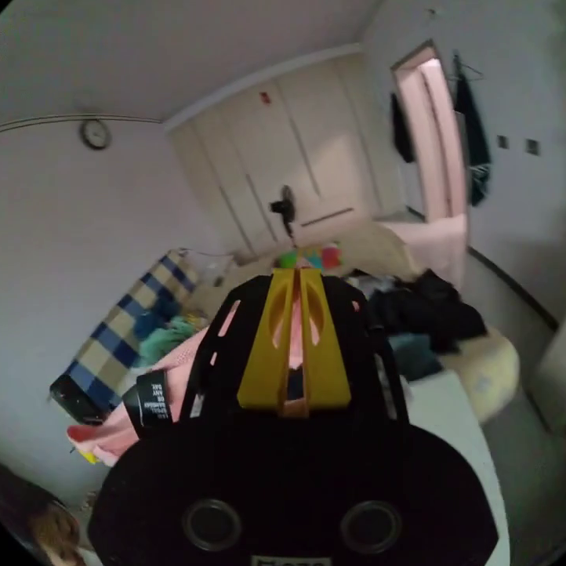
Comparing how far point (366, 130) and point (437, 428) are from the camera, the farther is point (366, 130).
The camera sees point (327, 130) at a depth of 2.75 m.
A straight line from point (344, 137) to point (278, 134) would be 0.99 m long.
Point (289, 77) lies at roughly 2.37 m from the camera.
